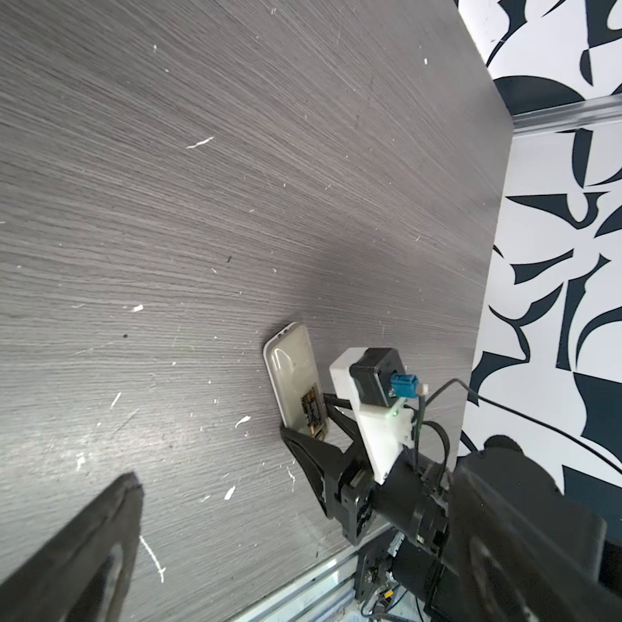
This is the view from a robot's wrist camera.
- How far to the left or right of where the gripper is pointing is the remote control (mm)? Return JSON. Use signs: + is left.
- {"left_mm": -3}
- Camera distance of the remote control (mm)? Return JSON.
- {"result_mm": 306}
